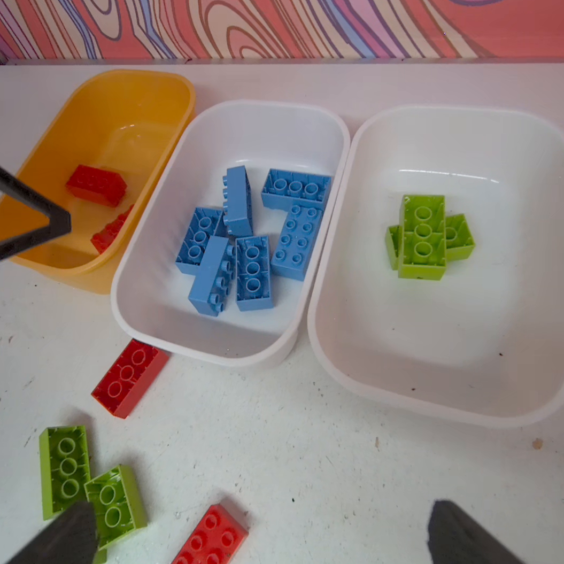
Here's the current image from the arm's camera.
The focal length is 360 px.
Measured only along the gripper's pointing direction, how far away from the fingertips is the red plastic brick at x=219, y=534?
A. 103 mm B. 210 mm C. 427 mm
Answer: A. 103 mm
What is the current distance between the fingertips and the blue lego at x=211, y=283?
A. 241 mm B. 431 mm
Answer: A. 241 mm
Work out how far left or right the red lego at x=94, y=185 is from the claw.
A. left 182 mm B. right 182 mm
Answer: A. left 182 mm
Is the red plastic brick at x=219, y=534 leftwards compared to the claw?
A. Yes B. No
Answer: A. Yes
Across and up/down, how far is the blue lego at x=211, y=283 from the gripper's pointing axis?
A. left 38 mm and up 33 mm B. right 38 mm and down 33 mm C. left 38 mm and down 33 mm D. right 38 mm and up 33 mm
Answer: C. left 38 mm and down 33 mm
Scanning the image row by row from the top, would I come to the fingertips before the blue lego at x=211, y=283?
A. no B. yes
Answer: A. no
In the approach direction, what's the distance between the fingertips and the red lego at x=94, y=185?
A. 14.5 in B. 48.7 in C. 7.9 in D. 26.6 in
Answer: A. 14.5 in
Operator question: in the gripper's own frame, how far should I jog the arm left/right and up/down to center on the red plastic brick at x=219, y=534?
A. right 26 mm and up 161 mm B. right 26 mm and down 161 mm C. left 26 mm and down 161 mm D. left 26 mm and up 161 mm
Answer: C. left 26 mm and down 161 mm
